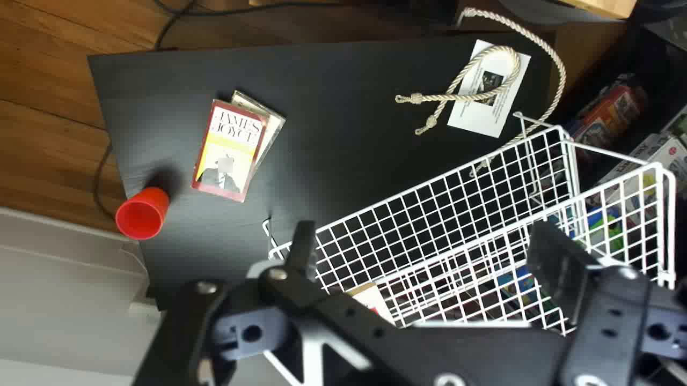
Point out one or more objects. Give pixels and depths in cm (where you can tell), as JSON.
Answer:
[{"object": "book", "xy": [371, 301]}, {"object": "dark table", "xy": [344, 134], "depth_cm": 81.3}, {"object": "white card", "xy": [487, 85], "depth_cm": 81.6}]

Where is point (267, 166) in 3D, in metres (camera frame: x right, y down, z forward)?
(-0.163, -0.058, 0.815)

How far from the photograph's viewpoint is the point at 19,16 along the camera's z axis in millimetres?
1079

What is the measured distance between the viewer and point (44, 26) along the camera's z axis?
3.599 ft

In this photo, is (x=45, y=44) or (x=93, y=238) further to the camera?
(x=93, y=238)

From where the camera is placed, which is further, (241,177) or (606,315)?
(241,177)

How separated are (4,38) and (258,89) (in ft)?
2.91

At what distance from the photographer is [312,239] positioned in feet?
0.46

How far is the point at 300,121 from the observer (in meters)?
0.79

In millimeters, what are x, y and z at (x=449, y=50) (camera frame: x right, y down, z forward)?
(205, -286, 780)

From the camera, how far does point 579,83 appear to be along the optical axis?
1.25 meters

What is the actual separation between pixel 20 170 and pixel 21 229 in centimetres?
18.8

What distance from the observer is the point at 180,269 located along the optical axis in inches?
34.47

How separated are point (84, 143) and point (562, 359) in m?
1.46

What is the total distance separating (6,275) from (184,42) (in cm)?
76.9

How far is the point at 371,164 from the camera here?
0.85 metres

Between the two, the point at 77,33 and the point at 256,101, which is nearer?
the point at 256,101

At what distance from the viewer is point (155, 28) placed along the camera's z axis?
1.13 meters
